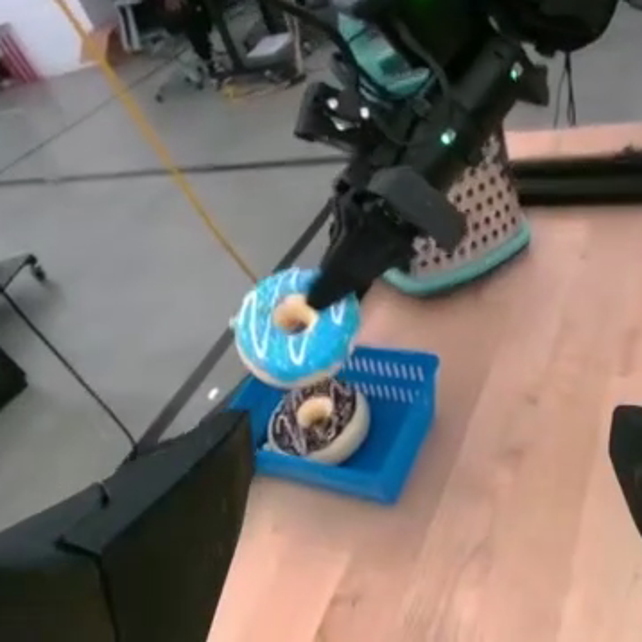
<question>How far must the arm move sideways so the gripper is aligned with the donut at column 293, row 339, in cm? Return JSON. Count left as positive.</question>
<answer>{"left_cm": 6.5}</answer>
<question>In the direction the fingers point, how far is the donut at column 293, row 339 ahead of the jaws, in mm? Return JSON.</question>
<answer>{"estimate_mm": 255}</answer>
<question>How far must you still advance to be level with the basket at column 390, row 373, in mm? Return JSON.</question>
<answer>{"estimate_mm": 325}</answer>
